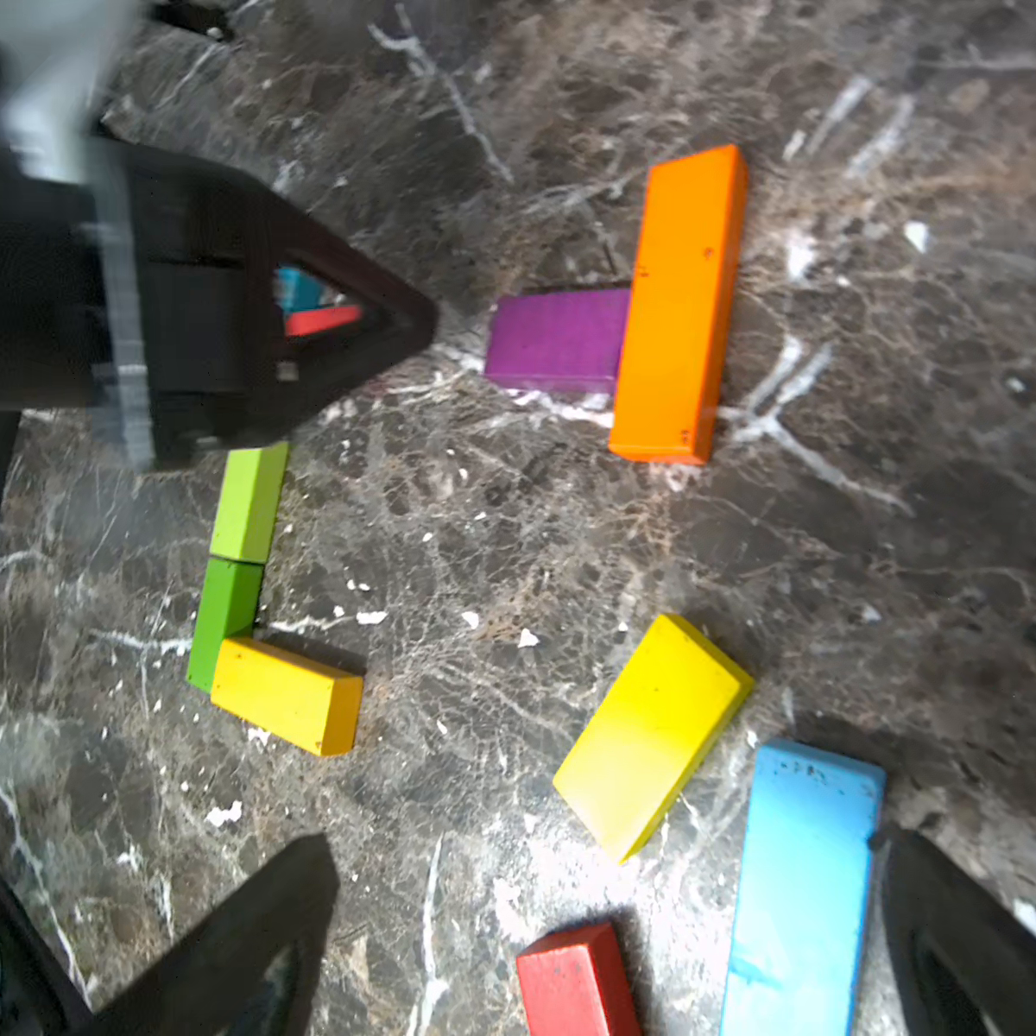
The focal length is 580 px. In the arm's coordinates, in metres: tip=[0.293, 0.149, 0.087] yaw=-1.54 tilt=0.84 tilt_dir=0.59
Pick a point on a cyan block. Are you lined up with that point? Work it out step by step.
Cyan block: at (807, 861)
Spot straight below the gripper: (745, 786)
Error right in the picture ≈ 0.019 m
Error up in the picture ≈ -0.013 m
Picture right, in the arm's axes = (cos(yaw), sin(yaw)) = (cos(-1.54), sin(-1.54)) = (0.031, -1.000)
Picture up, in the arm's axes = (-sin(yaw), cos(yaw)) = (1.000, 0.031)
Move = error right * picture right + error up * picture up = 0.019 * (0.031, -1.000) + (-0.013) * (1.000, 0.031) = (-0.012, -0.019) m
New position = tip + move = (0.293, 0.149) + (-0.012, -0.019) = (0.281, 0.130) m
Length of the move = sqrt((-0.012)^2 + (-0.019)^2) = 0.022 m
Lined up (within 0.02 m)? 0.022 >= 0.02, so no
